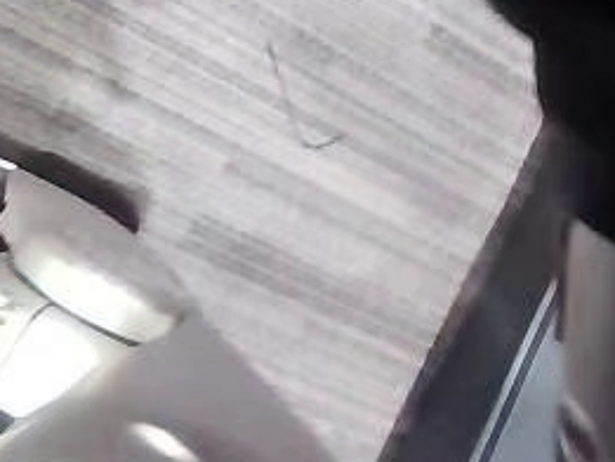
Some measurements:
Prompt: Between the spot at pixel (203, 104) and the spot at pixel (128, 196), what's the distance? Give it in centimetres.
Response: The 3D distance between the spot at pixel (203, 104) and the spot at pixel (128, 196) comes to 9.5 centimetres.

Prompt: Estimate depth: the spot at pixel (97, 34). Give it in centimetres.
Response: In this image, the depth of the spot at pixel (97, 34) is roughly 54.8 centimetres.

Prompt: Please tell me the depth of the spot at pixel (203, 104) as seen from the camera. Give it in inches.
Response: The range from the camera to the spot at pixel (203, 104) is 22.9 inches.

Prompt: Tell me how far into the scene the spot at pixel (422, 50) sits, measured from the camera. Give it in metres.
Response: From where the picture was taken, the spot at pixel (422, 50) is about 0.623 metres away.

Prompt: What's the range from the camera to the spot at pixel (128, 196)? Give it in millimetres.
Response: Seen from the camera, the spot at pixel (128, 196) lies at a depth of 579 millimetres.

